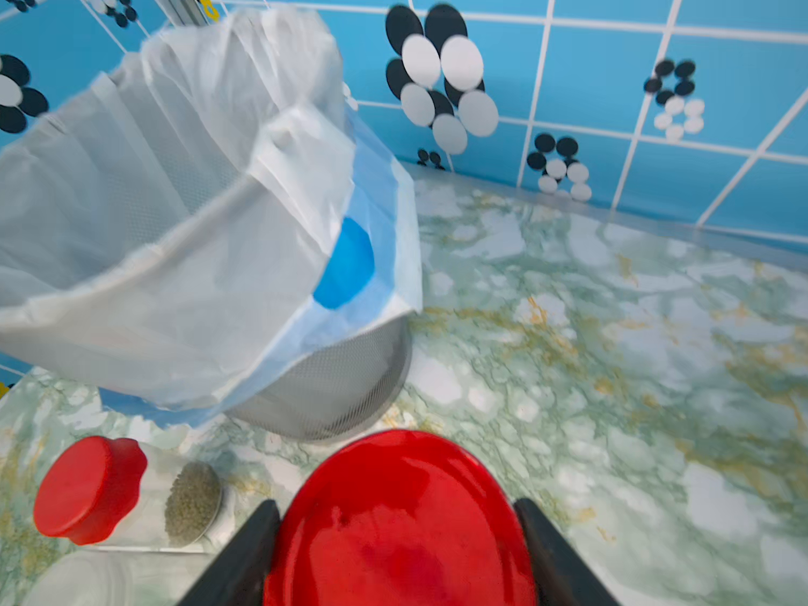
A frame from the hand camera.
Q1. width of the red lid at column 88, row 493?
A1. About 6.9 centimetres, judging by the image.

Q2. Depth of the white bag at column 81, row 213 from the viewer?
A2. 25.5 centimetres, roughly.

